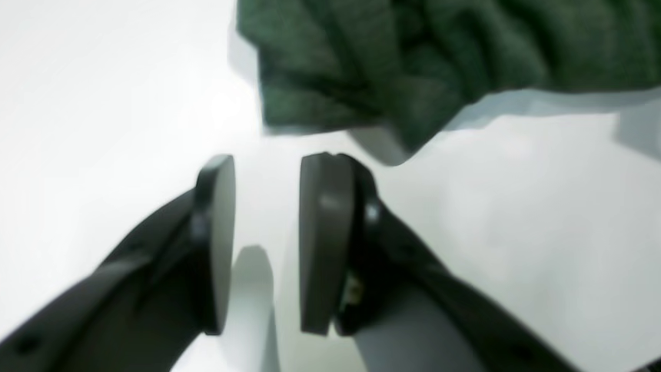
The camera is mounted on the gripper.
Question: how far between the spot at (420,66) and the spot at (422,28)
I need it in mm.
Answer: 15 mm

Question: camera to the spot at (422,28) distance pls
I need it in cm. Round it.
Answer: 17 cm

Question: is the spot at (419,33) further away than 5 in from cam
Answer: yes

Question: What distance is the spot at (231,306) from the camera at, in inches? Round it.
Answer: 6 in

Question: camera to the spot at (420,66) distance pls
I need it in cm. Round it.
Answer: 17 cm

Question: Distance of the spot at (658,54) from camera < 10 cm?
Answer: no

